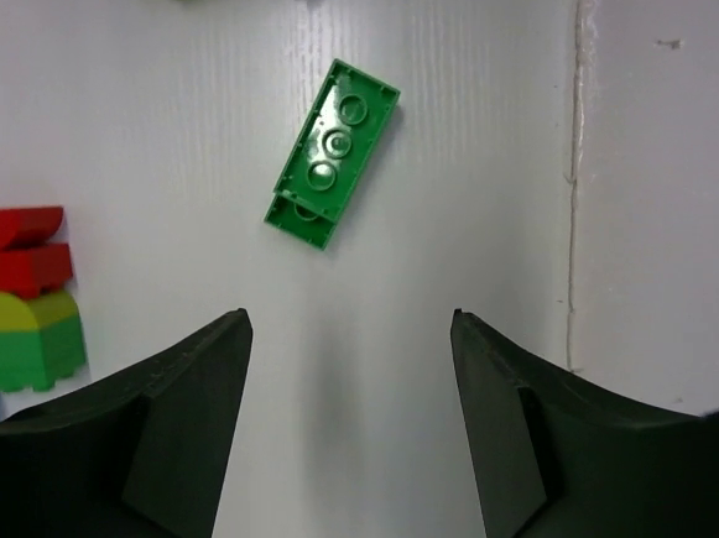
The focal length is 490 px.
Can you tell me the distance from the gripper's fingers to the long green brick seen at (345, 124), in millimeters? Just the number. 103
